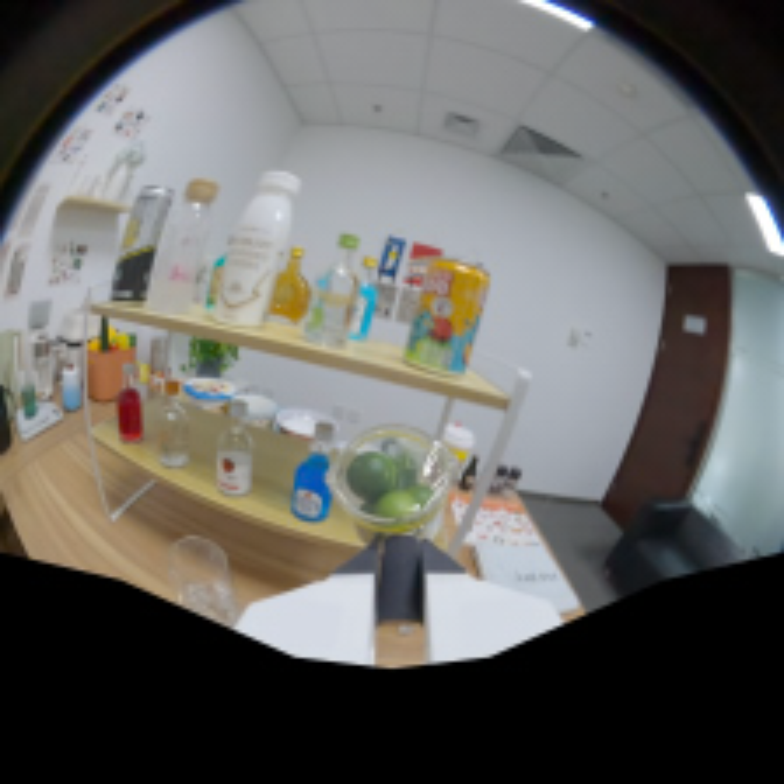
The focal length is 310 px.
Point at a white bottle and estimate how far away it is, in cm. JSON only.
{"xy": [260, 246], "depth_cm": 21.6}
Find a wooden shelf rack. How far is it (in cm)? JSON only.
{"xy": [264, 341], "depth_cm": 21.8}
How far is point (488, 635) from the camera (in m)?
0.05
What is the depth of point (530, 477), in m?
2.34
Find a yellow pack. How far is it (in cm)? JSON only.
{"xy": [446, 316], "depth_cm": 22.6}
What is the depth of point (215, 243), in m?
1.41
